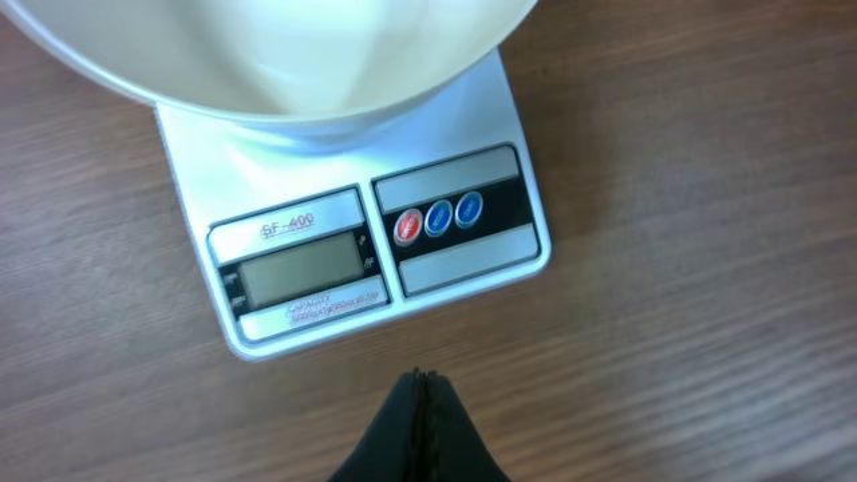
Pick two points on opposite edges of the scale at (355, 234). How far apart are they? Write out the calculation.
True size: about 15.1 cm
Edges: (192, 238), (524, 143)
Apparent size = sqrt((524 - 192)^2 + (238 - 143)^2) = 345 px
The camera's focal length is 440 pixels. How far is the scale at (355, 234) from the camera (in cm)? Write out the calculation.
Distance from the camera = focal length * true size / apparent size = 440 * 15.1 / 345 = 19.3 cm
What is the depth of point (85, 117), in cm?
20.1
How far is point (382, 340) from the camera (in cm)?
21.1
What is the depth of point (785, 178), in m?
0.235
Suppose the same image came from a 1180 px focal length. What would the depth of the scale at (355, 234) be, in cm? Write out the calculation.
Distance from the camera = focal length * true size / apparent size = 1180 * 15.1 / 345 = 51.6 cm
